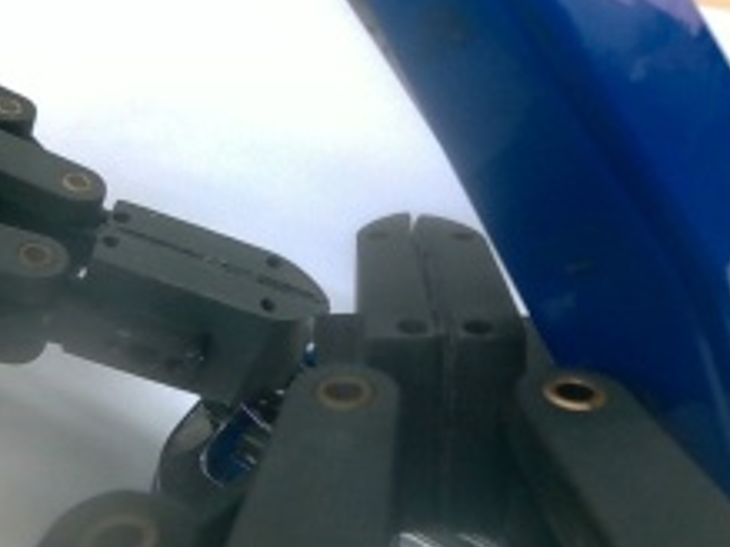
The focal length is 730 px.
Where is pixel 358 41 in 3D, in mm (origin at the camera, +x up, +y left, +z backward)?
(93, 3, -285)

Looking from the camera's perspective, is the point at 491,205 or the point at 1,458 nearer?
the point at 491,205

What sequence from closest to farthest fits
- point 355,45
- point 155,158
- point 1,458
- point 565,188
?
point 565,188
point 1,458
point 155,158
point 355,45

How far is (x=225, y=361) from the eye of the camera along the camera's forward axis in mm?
122

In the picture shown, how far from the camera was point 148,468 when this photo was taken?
15.8 cm

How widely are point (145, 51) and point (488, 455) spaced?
10.48 inches

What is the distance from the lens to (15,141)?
123mm

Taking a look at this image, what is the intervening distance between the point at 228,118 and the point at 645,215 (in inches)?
8.25

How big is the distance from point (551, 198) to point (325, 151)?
17.4 centimetres

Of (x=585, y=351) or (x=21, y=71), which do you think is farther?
(x=21, y=71)

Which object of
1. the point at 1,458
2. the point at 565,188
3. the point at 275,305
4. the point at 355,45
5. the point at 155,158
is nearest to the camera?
the point at 565,188

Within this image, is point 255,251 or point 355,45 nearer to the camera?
point 255,251

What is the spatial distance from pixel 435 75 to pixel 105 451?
12.9 cm

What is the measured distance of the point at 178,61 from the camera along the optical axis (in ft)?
0.942

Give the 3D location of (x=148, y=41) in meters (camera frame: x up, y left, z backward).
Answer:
(0.099, 0.093, -0.302)

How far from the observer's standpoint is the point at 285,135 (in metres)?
0.243

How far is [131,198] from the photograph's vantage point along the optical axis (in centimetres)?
22.7

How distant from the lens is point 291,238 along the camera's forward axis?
0.206 metres

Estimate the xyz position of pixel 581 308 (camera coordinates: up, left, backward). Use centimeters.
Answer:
(-0.3, -2.1, -7.2)

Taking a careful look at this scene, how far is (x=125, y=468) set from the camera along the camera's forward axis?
0.158m

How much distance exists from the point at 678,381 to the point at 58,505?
0.429 feet

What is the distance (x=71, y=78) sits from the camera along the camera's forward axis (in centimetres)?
28.7

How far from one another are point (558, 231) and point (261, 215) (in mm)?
155
